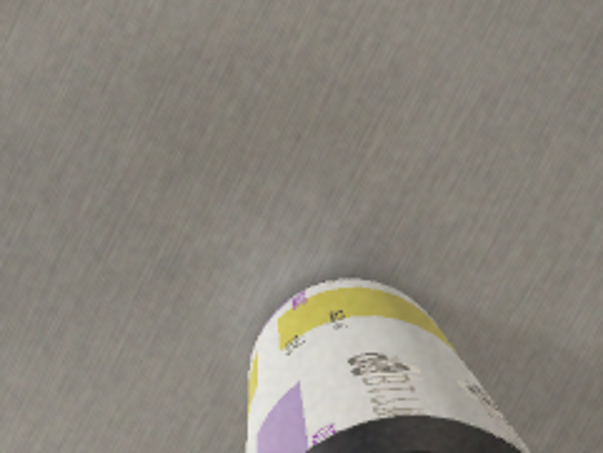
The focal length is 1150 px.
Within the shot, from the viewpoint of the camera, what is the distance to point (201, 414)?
0.311 metres

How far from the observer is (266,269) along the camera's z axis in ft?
1.005

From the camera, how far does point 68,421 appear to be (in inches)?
12.19

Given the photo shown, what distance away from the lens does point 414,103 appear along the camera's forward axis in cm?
30.2

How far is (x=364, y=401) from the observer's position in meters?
0.189

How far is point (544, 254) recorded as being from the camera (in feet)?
1.012

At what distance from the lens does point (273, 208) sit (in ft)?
0.999

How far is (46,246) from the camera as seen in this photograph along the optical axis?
0.995 ft

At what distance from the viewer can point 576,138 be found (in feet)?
1.001
